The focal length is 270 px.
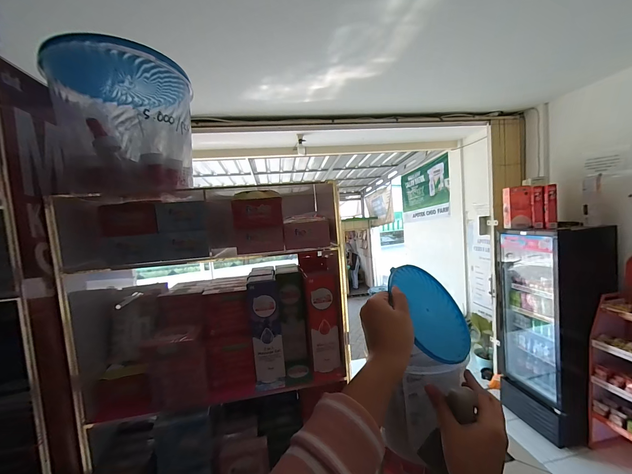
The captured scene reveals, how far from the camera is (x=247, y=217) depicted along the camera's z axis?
0.35 m

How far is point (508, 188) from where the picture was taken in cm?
231.1

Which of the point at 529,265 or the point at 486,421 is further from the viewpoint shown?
the point at 529,265

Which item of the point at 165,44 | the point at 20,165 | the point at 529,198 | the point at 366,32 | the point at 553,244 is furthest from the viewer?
the point at 529,198

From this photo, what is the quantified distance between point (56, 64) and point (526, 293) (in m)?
2.85

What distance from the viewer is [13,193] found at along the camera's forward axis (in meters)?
0.28

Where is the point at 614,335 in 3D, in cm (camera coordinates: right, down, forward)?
(201.5, 66.9, 180.1)

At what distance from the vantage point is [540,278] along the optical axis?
80.69 inches

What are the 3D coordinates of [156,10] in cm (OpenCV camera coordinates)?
(-60.3, -86.0, 101.0)

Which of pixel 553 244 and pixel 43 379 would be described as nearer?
pixel 43 379

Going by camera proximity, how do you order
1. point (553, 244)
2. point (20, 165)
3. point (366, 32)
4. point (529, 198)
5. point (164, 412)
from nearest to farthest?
point (20, 165) → point (164, 412) → point (366, 32) → point (553, 244) → point (529, 198)

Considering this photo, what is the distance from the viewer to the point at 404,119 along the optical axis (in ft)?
8.60

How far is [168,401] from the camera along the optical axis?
0.35 metres

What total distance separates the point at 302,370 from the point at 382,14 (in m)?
1.77

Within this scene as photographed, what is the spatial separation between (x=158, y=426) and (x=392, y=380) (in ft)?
0.99

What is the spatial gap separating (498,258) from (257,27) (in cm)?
254.1

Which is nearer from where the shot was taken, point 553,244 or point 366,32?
point 366,32

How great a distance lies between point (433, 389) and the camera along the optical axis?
0.35m

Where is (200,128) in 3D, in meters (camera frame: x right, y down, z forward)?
(-0.927, -0.873, 2.146)

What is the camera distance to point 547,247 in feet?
6.35

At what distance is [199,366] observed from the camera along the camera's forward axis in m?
0.36

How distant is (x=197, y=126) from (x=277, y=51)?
2.998 feet

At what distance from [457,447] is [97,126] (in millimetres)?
568
